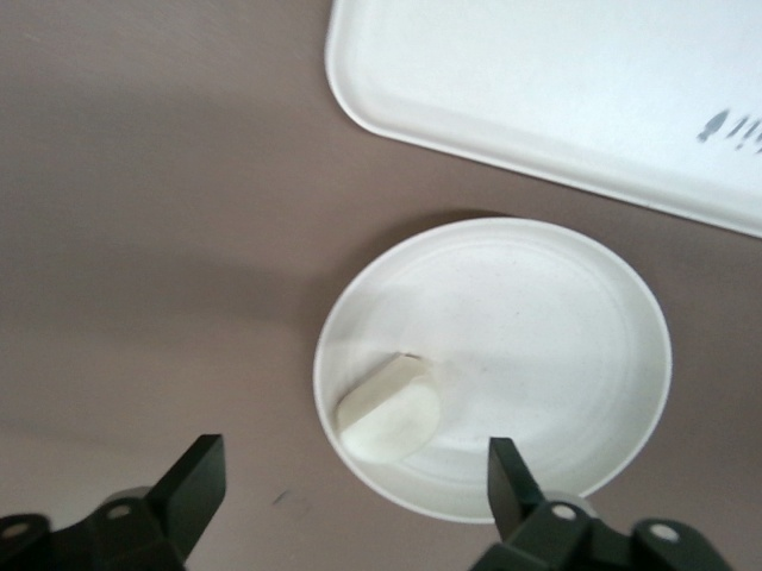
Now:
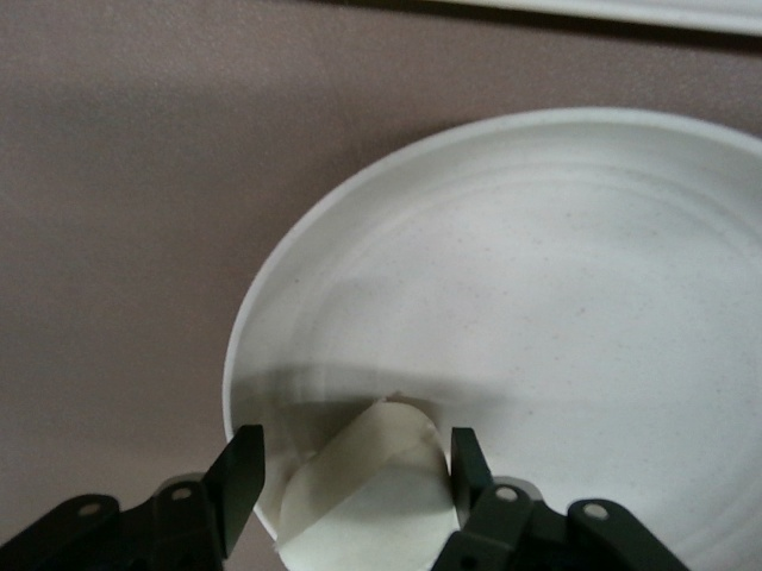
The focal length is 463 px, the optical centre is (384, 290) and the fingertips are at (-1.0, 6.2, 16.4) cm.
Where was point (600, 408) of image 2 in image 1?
[522, 369]
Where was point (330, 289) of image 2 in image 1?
[382, 289]
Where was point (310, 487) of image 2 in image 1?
[363, 399]
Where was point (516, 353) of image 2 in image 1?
[480, 334]
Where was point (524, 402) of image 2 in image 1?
[482, 363]
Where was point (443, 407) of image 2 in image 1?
[436, 362]
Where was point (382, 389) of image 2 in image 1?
[402, 349]
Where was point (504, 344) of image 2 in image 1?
[474, 328]
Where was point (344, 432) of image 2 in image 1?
[380, 371]
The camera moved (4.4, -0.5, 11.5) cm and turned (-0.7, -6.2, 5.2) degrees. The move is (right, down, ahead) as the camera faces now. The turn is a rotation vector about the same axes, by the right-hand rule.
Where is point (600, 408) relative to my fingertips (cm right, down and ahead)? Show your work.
In image 1: (522, 369)
Lens distortion: small
Corrected for the turn = (522, 369) rotated by (0.7, 6.2, -5.2) degrees = (585, 351)
Parallax in y = 351 - 408 = -57 px
Pixels from centre = 351 - 290 = 61 px
Depth = (focal length * move down - pixels from centre * move ahead) / parallax = (463 * (-0.5) - 61 * 11.5) / (-57) = (-231.5 - 701.5) / (-57) = -933 / (-57) = 16.4 cm
Right of the camera = (x - centre x) * depth / focal length = (600 - 384) * 16.4 / 463 = 7.7 cm
Down from the camera = (y - centre y) * depth / focal length = (408 - 290) * 16.4 / 463 = 4.2 cm
Offset = (right, down, depth) - fingertips = (7.7, 4.2, 16.4) - (-1.0, 6.2, 16.4) = (8.7, -2.0, 0.0) cm
If I closed now, would that point be between the fingertips? no
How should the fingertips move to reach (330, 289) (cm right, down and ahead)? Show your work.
In image 1: (382, 289)
Lens distortion: small
Corrected for the turn = (382, 289) rotated by (0.7, 6.2, -5.2) degrees = (432, 281)
Parallax in x = 432 - 330 = 102 px
Pixels from centre = 432 - 384 = 48 px
Depth = (focal length * move right - pixels from centre * move ahead) / parallax = (463 * 4.4 - 48 * 11.5) / 102 = (2037.2 - 552) / 102 = 1485.2 / 102 = 14.6 cm
Right of the camera = (x - centre x) * depth / focal length = (330 - 384) * 14.6 / 463 = -1.7 cm
Down from the camera = (y - centre y) * depth / focal length = (289 - 290) * 14.6 / 463 = 0.0 cm
Offset = (right, down, depth) - fingertips = (-1.7, 0.0, 14.6) - (-1.0, 6.2, 16.4) = (-0.7, -6.2, -1.8) cm
If I closed now, would that point be between the fingertips? no
